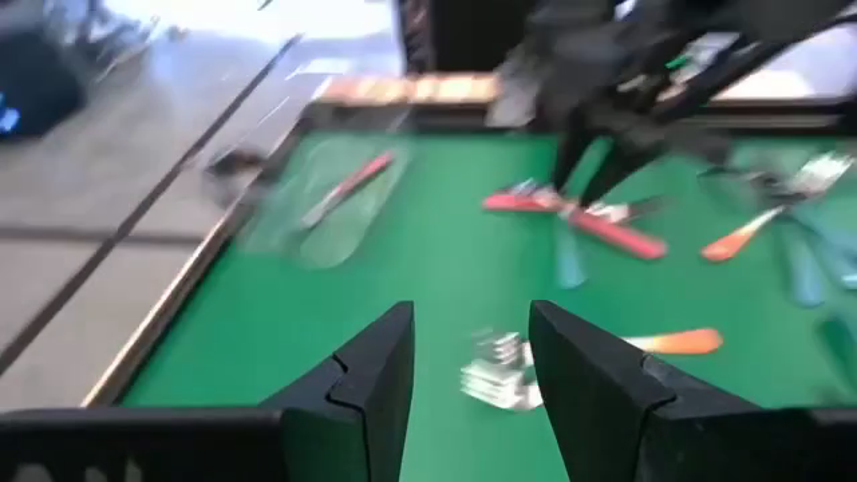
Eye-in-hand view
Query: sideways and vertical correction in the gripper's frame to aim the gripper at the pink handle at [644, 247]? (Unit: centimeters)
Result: 19.8 cm to the right, 9.2 cm down.
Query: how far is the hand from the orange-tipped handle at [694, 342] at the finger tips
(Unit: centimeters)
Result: 32.9 cm.
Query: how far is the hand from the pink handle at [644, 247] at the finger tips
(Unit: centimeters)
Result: 37.6 cm.
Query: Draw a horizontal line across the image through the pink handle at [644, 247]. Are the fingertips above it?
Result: No.
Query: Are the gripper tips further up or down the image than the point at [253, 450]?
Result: Up.
